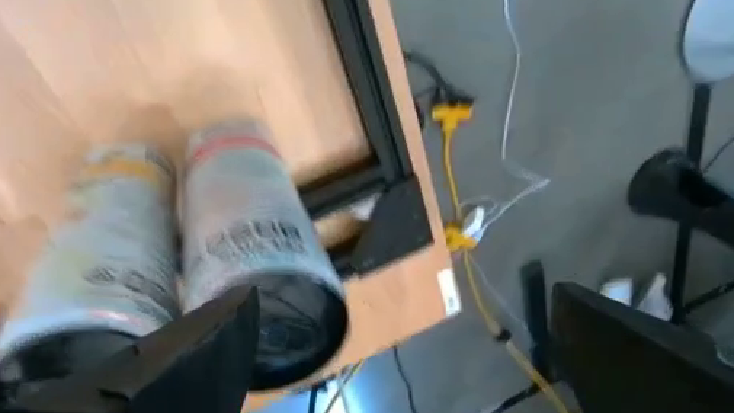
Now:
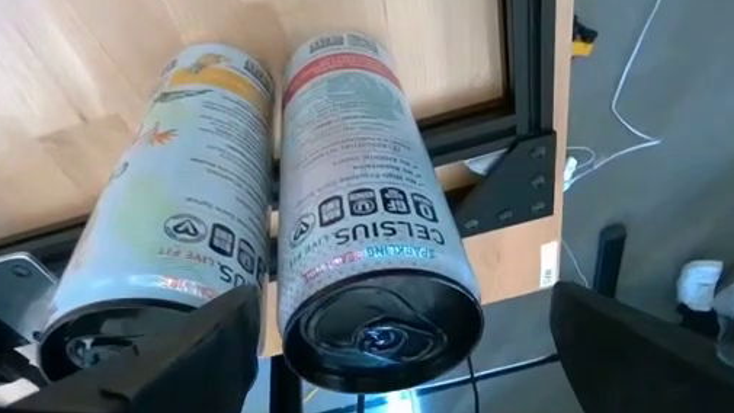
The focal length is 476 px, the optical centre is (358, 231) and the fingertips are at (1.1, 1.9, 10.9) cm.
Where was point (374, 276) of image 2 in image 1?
[253, 282]
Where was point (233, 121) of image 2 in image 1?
[140, 198]
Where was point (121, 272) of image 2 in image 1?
[53, 313]
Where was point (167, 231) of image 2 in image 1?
[89, 280]
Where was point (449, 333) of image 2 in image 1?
[328, 328]
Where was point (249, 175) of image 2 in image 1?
[157, 238]
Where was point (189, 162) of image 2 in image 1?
[104, 230]
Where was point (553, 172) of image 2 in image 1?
[423, 207]
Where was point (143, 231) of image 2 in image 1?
[69, 282]
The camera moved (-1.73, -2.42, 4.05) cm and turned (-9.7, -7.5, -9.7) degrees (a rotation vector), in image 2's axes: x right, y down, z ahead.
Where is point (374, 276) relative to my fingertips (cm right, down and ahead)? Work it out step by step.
Same point in image 1: (253, 282)
Lens distortion: small
With the camera's turn undone = (253, 282) rotated by (9.7, 7.5, 9.7) degrees = (317, 188)
Disparity in y = 188 − 276 = -88 px
Pixels from centre = 188 − 231 = -43 px
Depth = (focal length × move down − pixels from centre × move ahead) / disparity = (476 × (-2.42) − (-43) × 4.05) / (-88) = (-1151.92 − (-174.15)) / (-88) = -977.77 / (-88) = 11.1 cm
Right of the camera = (x − centre x) × depth / focal length = (374 − 358) × 11.1 / 476 = 0.4 cm
Down from the camera = (y − centre y) × depth / focal length = (276 − 231) × 11.1 / 476 = 1.0 cm
From the fingertips = (right, down, depth) − fingertips = (0.4, 1.0, 11.1) − (1.1, 1.9, 10.9) = (-0.7, -0.9, 0.2) cm
If I closed now, would that point be between the fingertips? yes
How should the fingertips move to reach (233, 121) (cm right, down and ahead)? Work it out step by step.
Same point in image 1: (140, 198)
Lens distortion: small
With the camera's turn undone = (140, 198) rotated by (9.7, 7.5, 9.7) degrees = (221, 88)
Disparity in y = 88 − 121 = -33 px
Pixels from centre = 88 − 231 = -143 px
Depth = (focal length × move down − pixels from centre × move ahead) / disparity = (476 × (-2.42) − (-143) × 4.05) / (-33) = (-1151.92 − (-579.15)) / (-33) = -572.77 / (-33) = 17.4 cm
Right of the camera = (x − centre x) × depth / focal length = (233 − 358) × 17.4 / 476 = -4.6 cm
Down from the camera = (y − centre y) × depth / focal length = (121 − 231) × 17.4 / 476 = -4.0 cm
From the fingertips = (right, down, depth) − fingertips = (-4.6, -4.0, 17.4) − (1.1, 1.9, 10.9) = (-5.7, -5.9, 6.5) cm
If I closed now, would that point be between the fingertips? no
